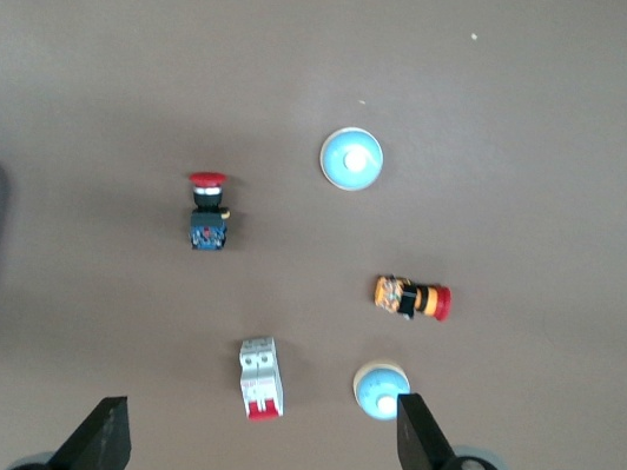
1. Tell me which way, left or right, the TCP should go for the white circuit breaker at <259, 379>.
Left.
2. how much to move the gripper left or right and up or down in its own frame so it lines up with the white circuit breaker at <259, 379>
Left 0.020 metres; down 0.123 metres.
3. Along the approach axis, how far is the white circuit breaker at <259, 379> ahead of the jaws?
Around 0.295 metres.
